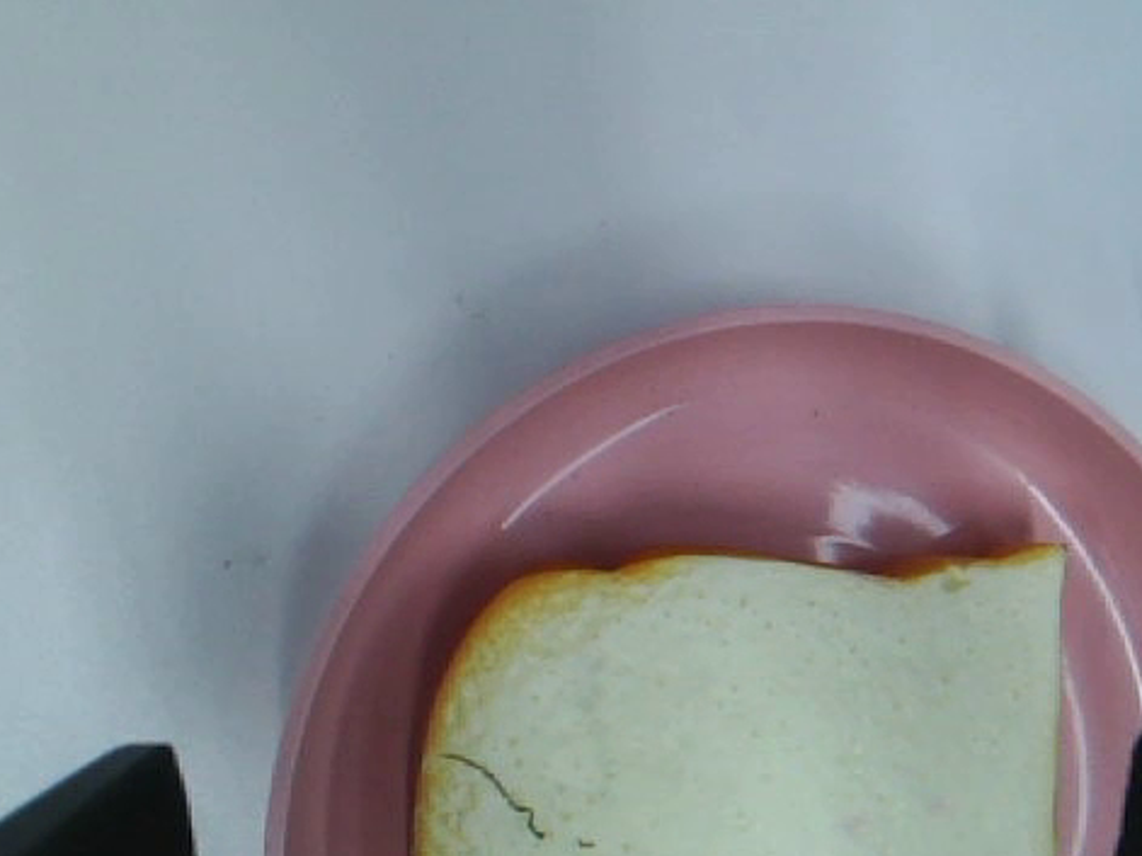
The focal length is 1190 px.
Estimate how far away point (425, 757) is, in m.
0.23
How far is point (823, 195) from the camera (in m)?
0.28
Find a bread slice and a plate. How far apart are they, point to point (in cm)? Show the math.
Bread slice: pixel (733, 837), depth ≈ 23.8 cm
Plate: pixel (808, 432), depth ≈ 26.3 cm
Offset across the image ≈ 8.4 cm
Depth offset = 26.3 − 23.8 = 2.5 cm
Total distance = √(offset across the image² + depth offset²) = √(8.4² + 2.5²) = 8.8 cm
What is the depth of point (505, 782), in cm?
23.1
